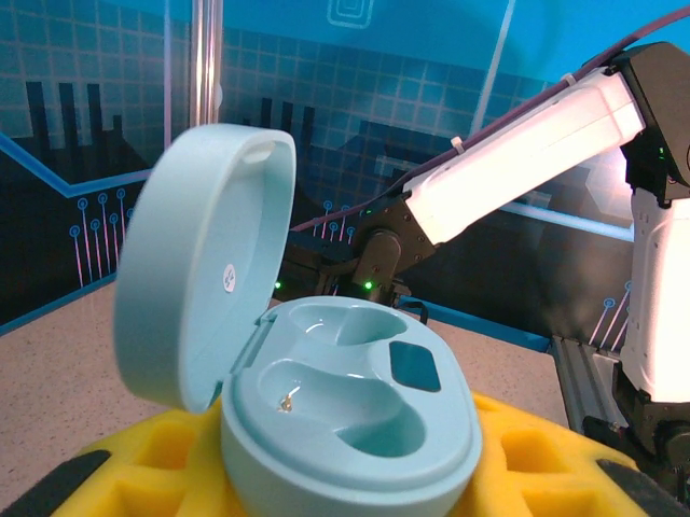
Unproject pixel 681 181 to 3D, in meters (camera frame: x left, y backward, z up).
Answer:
(-0.244, -0.301, 0.055)

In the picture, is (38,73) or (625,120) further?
(38,73)

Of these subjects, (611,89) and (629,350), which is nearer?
(611,89)

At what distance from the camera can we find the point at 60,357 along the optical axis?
505mm

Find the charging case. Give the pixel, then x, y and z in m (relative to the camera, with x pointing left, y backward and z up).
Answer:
(350,421), at (-0.001, -0.065, -0.025)

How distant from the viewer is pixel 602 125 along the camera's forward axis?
30.5 centimetres

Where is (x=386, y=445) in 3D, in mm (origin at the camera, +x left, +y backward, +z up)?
(-6, -63, -28)

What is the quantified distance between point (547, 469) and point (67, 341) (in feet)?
2.00

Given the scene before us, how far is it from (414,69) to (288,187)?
26.18 inches

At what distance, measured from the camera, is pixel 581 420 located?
548 mm

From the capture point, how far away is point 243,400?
5.9 cm

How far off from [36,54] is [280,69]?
36.3 centimetres

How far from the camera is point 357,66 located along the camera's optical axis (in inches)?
27.59

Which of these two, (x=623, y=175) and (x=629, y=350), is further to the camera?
(x=623, y=175)

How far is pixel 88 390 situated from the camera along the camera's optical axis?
1.528ft

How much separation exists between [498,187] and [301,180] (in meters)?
0.52

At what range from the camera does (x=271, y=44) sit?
733mm

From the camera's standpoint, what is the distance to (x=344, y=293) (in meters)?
0.40
